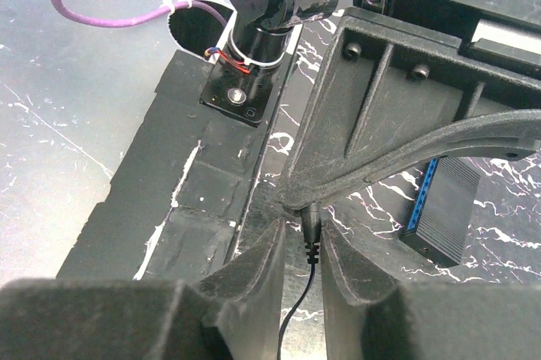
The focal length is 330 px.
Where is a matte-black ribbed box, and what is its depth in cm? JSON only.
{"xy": [435, 232], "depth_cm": 36.7}
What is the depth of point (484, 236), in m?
0.43
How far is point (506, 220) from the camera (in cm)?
45.8
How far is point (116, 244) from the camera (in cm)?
26.8
